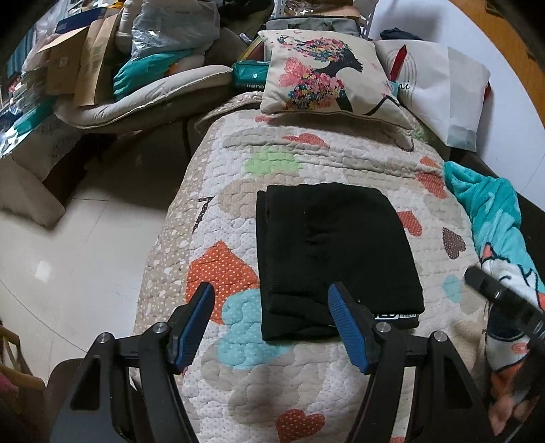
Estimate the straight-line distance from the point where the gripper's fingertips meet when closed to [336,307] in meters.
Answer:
0.045

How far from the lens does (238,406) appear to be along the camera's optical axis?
0.141m

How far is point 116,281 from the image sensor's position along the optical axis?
0.510 m

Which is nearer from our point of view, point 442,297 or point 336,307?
point 336,307

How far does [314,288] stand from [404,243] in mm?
129

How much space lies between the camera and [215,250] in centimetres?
24.0

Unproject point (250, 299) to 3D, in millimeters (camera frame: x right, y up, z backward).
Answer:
(-21, -73, -209)

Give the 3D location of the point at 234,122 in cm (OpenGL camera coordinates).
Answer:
(-8.5, 24.6, -43.2)

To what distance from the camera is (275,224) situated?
20.4 cm

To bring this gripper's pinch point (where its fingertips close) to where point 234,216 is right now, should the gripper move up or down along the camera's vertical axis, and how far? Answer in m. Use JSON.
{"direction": "up", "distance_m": 0.051}

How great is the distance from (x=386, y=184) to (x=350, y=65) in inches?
12.01

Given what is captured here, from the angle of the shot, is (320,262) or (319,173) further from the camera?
(319,173)

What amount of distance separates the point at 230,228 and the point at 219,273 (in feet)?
0.202

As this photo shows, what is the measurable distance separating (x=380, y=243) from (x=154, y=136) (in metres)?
1.270

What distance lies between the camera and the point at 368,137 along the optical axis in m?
0.448

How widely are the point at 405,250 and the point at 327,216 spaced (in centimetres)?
10.3

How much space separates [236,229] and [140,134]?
4.061 feet

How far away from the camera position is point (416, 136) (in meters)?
0.517

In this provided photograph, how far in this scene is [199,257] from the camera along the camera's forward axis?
0.777 feet

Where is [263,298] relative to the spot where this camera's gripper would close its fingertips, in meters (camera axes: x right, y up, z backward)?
(-0.007, -0.028, -0.056)

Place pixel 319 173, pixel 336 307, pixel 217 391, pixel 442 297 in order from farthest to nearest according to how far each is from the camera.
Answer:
pixel 319 173
pixel 442 297
pixel 217 391
pixel 336 307

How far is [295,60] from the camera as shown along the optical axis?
0.358m

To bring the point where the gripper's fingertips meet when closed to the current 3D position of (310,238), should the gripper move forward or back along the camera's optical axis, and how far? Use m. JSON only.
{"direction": "forward", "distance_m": 0.071}

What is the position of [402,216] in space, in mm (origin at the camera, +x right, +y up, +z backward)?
(229, 22, -316)

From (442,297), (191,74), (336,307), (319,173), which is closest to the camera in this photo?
(336,307)

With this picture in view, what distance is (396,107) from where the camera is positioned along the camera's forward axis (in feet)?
1.244
